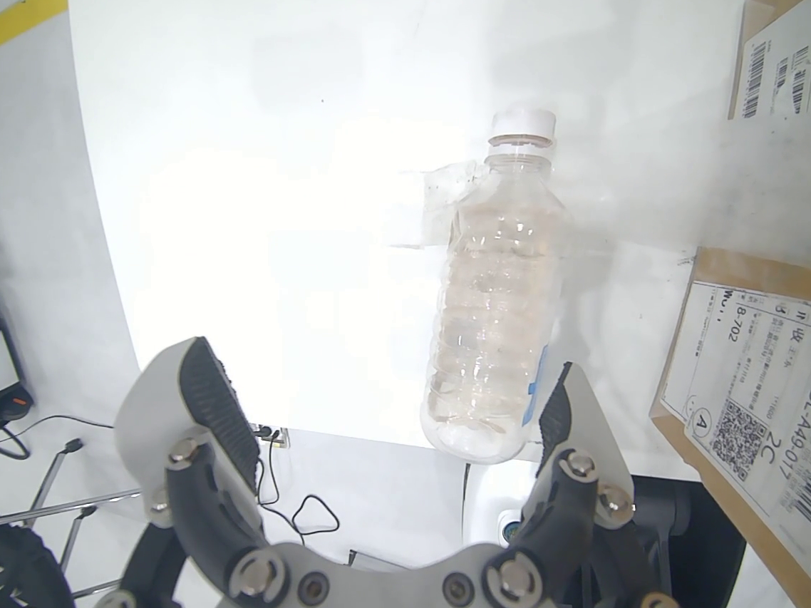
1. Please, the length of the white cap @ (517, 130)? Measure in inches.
Approximately 1.1 inches.
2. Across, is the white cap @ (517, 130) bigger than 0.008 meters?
Yes.
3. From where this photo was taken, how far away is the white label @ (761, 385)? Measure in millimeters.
Approximately 129 millimeters.
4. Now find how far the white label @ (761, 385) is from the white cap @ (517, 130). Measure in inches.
Approximately 5.9 inches.
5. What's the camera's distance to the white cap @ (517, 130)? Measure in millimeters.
Approximately 147 millimeters.
